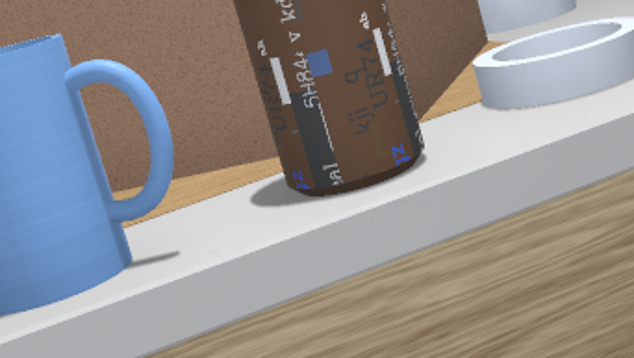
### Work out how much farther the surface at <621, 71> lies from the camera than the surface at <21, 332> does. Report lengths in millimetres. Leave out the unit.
130

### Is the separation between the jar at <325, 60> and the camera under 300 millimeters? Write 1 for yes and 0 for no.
0

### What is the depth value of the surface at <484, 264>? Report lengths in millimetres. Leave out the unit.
1410

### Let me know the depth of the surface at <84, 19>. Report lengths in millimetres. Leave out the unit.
741

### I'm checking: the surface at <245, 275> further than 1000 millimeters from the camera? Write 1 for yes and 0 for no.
0

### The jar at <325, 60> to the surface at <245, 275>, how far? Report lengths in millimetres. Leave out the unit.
105

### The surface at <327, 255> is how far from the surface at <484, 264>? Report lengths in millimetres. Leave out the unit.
869

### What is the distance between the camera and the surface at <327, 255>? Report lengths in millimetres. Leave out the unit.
563

